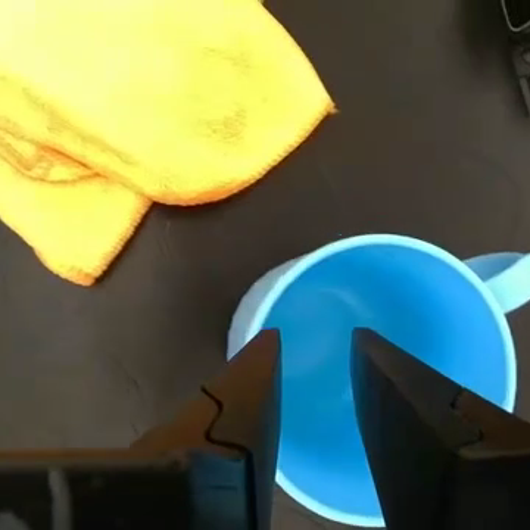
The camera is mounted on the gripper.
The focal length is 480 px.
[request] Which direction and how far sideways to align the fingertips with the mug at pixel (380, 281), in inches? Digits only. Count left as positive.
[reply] -1.3
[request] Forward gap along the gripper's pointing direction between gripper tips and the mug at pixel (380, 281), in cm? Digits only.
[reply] 8.5
